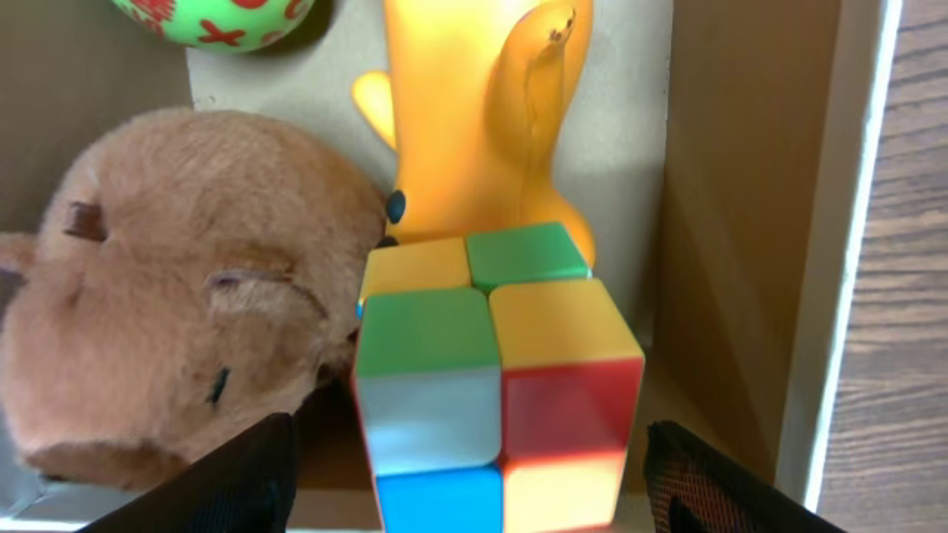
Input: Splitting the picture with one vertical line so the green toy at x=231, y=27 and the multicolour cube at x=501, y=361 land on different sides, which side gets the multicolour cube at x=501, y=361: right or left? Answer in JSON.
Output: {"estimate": "right"}
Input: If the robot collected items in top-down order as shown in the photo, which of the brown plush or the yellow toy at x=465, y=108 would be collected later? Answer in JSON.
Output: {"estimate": "the brown plush"}
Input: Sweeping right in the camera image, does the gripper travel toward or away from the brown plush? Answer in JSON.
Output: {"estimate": "away from"}
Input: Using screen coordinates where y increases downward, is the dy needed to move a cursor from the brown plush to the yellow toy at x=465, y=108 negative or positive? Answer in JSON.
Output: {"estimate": "negative"}
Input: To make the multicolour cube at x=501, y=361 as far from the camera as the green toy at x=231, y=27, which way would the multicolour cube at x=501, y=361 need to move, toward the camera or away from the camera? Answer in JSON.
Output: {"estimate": "away from the camera"}
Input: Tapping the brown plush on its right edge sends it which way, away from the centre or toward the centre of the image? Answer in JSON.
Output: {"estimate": "away from the centre"}
